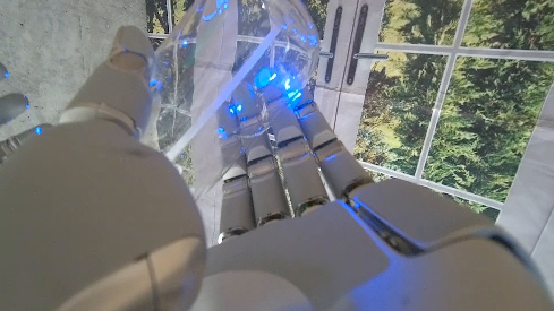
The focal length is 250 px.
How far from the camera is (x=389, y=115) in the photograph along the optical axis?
45.9cm

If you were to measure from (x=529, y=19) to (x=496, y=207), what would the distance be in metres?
0.242

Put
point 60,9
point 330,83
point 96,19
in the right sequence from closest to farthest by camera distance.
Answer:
1. point 330,83
2. point 60,9
3. point 96,19

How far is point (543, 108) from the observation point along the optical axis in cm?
36.2

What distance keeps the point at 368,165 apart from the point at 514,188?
203mm

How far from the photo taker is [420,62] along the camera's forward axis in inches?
16.66

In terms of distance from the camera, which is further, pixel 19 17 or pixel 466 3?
pixel 19 17

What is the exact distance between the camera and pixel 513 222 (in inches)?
15.46

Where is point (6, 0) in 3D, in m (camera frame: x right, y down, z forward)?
(-0.586, -0.308, 0.521)

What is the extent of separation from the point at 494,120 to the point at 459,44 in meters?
0.115

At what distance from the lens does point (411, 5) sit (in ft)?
1.366

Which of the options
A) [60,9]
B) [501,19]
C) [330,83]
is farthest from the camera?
[60,9]

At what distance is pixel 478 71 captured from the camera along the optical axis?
389mm

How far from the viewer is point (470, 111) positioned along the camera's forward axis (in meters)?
0.401

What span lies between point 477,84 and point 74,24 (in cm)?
88.1

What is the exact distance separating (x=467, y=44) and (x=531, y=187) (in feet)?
0.680

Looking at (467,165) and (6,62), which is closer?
(467,165)

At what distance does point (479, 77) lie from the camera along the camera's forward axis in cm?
39.0

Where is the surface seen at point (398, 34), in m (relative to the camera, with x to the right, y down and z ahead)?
(0.198, -0.184, 0.433)

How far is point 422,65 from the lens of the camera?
0.423 m

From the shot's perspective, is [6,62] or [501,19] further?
[6,62]

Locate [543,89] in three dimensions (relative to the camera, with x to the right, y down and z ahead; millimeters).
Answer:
(353, -80, 360)

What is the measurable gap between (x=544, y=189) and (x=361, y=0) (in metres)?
0.374
